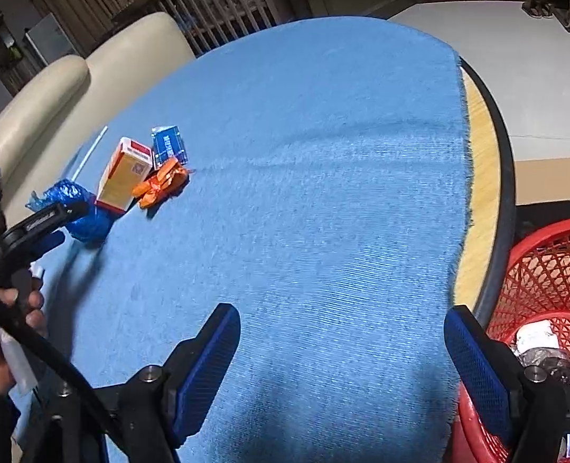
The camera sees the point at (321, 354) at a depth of 18.7 cm.
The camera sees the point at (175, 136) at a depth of 40.6 cm.
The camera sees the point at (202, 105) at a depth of 48.5 cm.
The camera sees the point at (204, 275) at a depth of 26.7 cm.
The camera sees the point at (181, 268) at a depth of 28.6 cm.
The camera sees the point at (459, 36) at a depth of 139.6 cm.
